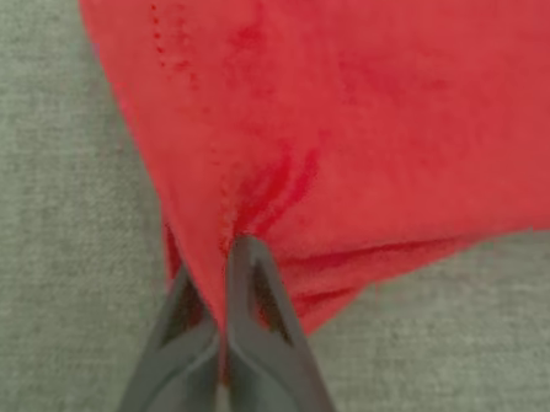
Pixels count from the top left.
1. Estimate depth: the spot at x=347, y=246. (in mm)
113 millimeters.
2. Please tell me the depth of the spot at x=11, y=231 as seen from the camera. (in mm)
107 millimeters.
3. Estimate how far the spot at x=60, y=250 lies from the spot at x=490, y=284 in the physical scene. (in mm)
78 millimeters.
4. Find the distance between the spot at x=118, y=335 and the camera. (in mm)
104 millimeters.
5. From this vantage point, how far off is the spot at x=272, y=241? (in mm)
110 millimeters.
6. Give me the range from the camera to the spot at x=428, y=279. (in mm)
114 millimeters.
